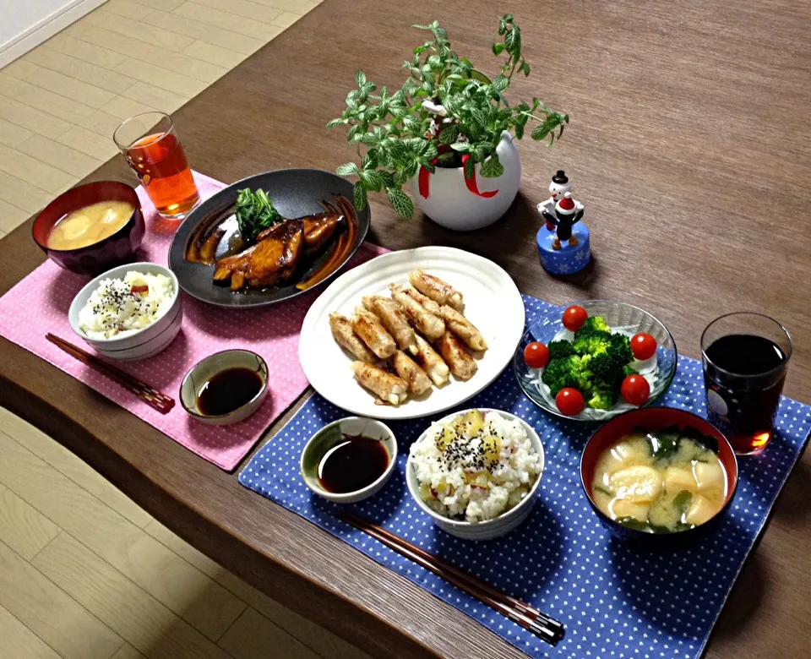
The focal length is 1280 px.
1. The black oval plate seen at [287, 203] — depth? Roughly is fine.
142 cm
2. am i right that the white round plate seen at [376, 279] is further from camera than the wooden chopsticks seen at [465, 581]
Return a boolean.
true
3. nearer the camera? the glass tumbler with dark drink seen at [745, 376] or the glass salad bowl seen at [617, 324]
the glass tumbler with dark drink
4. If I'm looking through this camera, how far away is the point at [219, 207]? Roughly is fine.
143 cm
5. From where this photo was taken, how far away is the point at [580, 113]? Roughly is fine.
142 cm
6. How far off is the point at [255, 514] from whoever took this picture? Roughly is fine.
113 cm
